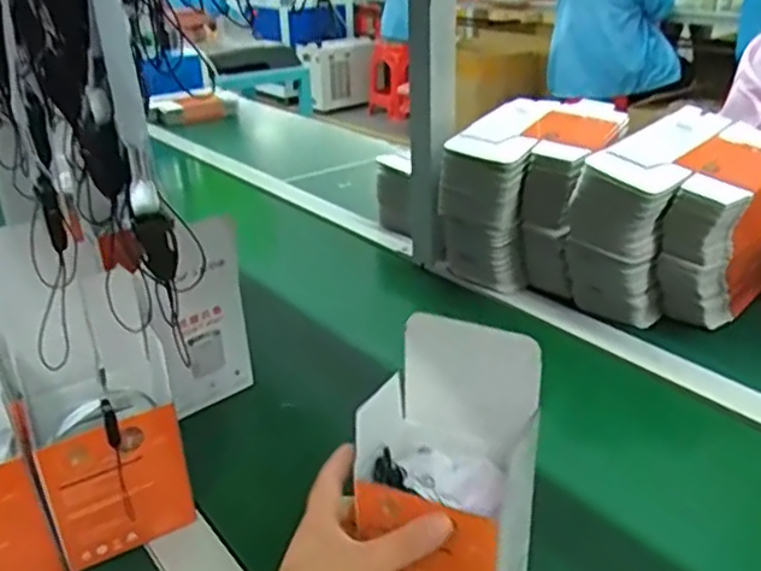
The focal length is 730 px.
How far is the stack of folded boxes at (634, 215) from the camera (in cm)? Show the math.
Edges: (689, 105), (612, 321)
Real span ~ 25.2 cm
Apparent span = sqrt((689 - 612)**2 + (321 - 105)**2) = 229 px
Depth = focal length * real span / apparent span = 730 * 25.2 / 229 = 80.3 cm
